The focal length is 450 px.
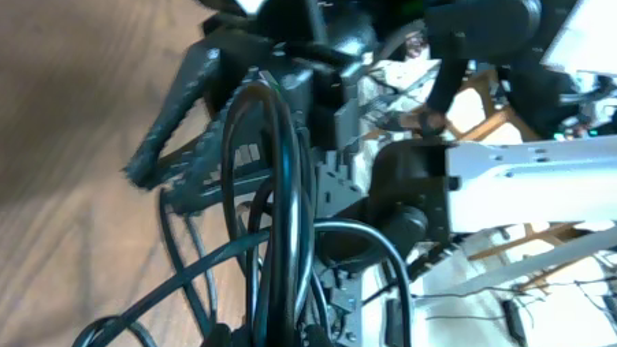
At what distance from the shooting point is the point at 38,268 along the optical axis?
28.9cm

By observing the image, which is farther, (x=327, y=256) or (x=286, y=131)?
(x=327, y=256)

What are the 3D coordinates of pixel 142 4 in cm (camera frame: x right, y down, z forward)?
(-19.1, -19.4, 50.5)

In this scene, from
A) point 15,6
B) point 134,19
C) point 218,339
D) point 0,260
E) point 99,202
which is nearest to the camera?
point 218,339

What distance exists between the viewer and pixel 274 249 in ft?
0.29

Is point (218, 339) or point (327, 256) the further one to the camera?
point (327, 256)

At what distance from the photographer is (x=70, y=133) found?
35.9 cm

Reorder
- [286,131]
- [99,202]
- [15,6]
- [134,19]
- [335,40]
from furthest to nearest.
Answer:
[134,19] > [15,6] > [99,202] > [335,40] > [286,131]

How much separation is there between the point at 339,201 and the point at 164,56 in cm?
25.2

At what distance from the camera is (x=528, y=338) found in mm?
2757

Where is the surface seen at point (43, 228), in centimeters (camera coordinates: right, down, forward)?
(-19.3, 4.0, 30.5)

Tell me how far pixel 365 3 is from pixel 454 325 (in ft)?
7.67

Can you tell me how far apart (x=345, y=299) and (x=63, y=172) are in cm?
27.4

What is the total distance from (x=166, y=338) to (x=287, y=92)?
0.22 m

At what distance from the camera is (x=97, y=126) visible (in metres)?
0.38

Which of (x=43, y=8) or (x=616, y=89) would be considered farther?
(x=43, y=8)

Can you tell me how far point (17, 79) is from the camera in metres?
0.35

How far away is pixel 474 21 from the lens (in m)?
0.24

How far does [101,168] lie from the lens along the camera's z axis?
0.36 meters

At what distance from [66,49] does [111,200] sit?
158 mm

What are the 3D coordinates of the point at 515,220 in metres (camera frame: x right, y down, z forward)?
(0.155, 0.036, 0.345)

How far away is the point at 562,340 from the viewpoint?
284.6 centimetres

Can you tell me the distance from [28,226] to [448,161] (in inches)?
12.64
